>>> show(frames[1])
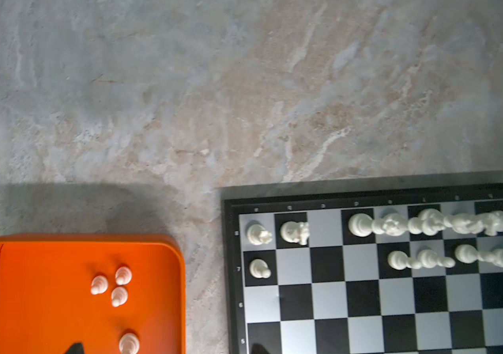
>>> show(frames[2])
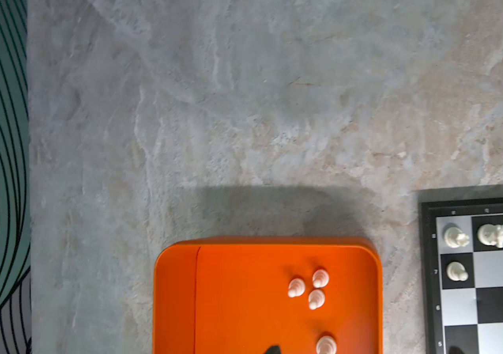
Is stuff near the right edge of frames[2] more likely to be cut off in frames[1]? no
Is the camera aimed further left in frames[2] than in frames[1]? yes
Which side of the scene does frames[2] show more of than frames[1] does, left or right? left
